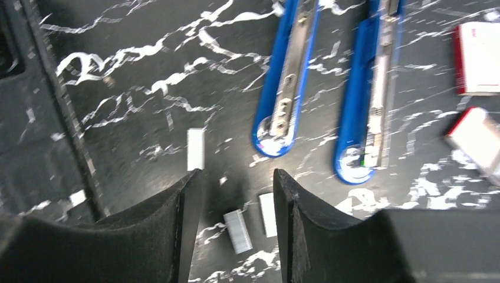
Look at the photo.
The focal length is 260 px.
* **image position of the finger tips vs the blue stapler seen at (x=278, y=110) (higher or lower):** lower
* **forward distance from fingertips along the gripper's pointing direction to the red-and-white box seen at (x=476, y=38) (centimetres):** 15.0
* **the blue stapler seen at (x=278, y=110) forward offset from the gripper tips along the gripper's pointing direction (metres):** 0.065
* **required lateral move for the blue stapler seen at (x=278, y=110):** right
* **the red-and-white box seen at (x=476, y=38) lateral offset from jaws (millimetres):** right 229
